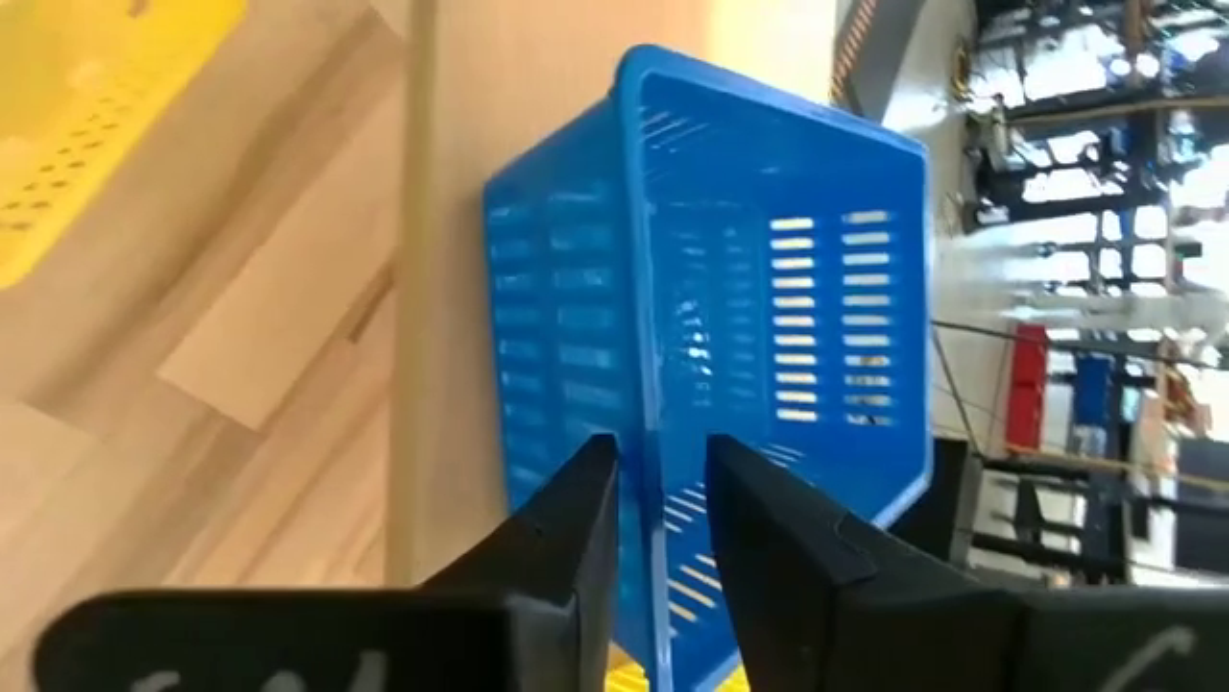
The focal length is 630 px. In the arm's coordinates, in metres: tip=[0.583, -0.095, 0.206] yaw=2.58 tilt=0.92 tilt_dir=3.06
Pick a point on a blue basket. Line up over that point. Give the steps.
Blue basket: pixel (705, 222)
Where the gripper would land: (517, 437)
Error right in the image ≈ 0.089 m
Error up in the image ≈ 0.064 m
Image right, in the arm's axes = (cos(yaw), sin(yaw)) = (cos(2.58), sin(2.58)) = (-0.846, 0.533)
Image up, in the arm's axes = (-sin(yaw), cos(yaw)) = (-0.533, -0.846)
Move = error right × image right + error up × image up = 0.089 × (-0.846, 0.533) + 0.064 × (-0.533, -0.846) = (-0.109, -0.007) m
Goal = tip + move = (0.583, -0.095) + (-0.109, -0.007) = (0.474, -0.102) m
Distance to move = √((-0.109)² + (-0.007)²) = 0.109 m
Lined up before the move (within 0.02 m)? 0.109 ≥ 0.02, so no
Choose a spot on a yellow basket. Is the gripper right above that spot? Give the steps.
Yellow basket: pixel (104, 56)
Where the gripper would land: (517, 437)
Error right in the image ≈ -0.047 m
Error up in the image ≈ 0.117 m
Image right, in the arm's axes = (cos(yaw), sin(yaw)) = (cos(2.58), sin(2.58)) = (-0.846, 0.533)
Image up, in the arm's axes = (-sin(yaw), cos(yaw)) = (-0.533, -0.846)
Move = error right × image right + error up × image up = -0.047 × (-0.846, 0.533) + 0.117 × (-0.533, -0.846) = (-0.023, -0.124) m
Goal = tip + move = (0.583, -0.095) + (-0.023, -0.124) = (0.560, -0.219) m
Distance to move = √((-0.023)² + (-0.124)²) = 0.126 m
Lined up (within 0.02 m)? 0.126 ≥ 0.02, so no
